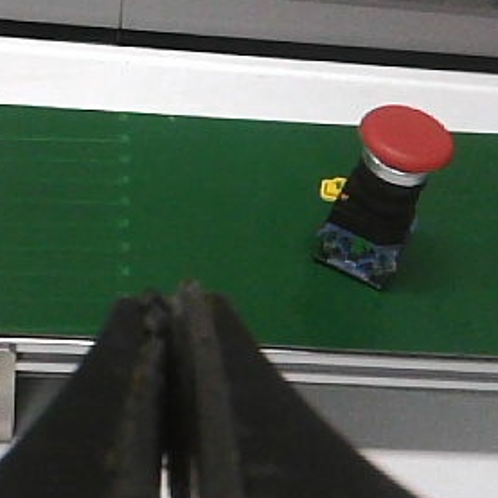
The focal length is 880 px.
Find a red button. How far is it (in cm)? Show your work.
Position in the image: (403, 137)
Edge pixels: (362, 124), (451, 154)
Apparent size = sqrt((451 - 362)**2 + (154 - 124)**2) = 94 px
Real size ~ 3.7 cm
Depth = focal length * real size / apparent size = 880 * 3.7 / 94 = 34.6 cm
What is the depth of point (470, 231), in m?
0.423
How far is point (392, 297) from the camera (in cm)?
38.8
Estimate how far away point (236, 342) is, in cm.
10.0
